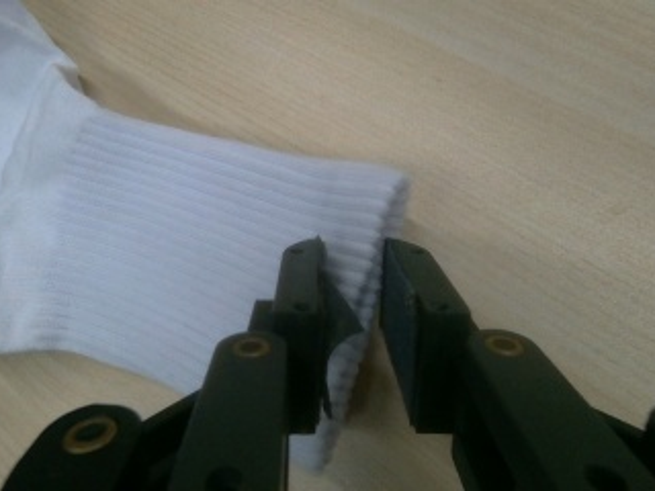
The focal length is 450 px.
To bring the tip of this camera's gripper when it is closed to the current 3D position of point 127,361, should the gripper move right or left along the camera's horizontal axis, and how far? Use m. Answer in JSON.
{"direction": "left", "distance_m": 0.059}

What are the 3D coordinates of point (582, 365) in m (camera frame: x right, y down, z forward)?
(0.060, 0.028, 0.106)

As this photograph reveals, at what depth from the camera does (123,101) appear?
0.15 metres

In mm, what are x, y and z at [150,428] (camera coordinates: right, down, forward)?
(-24, 25, 59)

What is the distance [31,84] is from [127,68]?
0.102 feet

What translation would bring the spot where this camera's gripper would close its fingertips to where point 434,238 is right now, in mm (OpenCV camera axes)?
(23, -8, 5)

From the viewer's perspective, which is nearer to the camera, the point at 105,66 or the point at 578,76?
the point at 578,76

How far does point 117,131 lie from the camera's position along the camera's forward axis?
12.0 centimetres

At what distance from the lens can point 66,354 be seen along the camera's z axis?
144 millimetres

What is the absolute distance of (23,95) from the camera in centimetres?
14.4

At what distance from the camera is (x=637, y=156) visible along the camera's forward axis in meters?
0.11

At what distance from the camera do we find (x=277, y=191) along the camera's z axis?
0.10 meters

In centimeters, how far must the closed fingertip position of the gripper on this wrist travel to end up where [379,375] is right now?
3.0

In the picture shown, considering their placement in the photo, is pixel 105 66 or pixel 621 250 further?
pixel 105 66

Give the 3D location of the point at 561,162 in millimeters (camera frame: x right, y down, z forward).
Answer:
(58, -21, 111)

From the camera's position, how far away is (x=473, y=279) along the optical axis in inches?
4.50

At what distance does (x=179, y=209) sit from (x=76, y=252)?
0.04 metres

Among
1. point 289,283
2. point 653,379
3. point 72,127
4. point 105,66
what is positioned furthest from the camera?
point 105,66

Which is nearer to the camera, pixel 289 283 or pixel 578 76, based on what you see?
pixel 289 283

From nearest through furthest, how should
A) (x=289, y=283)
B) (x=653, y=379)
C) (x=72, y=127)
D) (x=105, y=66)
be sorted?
(x=289, y=283) < (x=653, y=379) < (x=72, y=127) < (x=105, y=66)

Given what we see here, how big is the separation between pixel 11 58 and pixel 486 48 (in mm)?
149

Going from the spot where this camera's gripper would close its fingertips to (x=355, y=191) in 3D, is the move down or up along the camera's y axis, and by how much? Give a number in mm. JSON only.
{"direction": "up", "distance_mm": 18}

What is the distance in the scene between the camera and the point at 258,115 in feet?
0.44

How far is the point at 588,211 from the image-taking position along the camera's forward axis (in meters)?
0.11

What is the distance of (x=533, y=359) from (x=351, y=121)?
84 mm

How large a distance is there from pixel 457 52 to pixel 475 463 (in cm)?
10.2

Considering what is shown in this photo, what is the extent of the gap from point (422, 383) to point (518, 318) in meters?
0.05
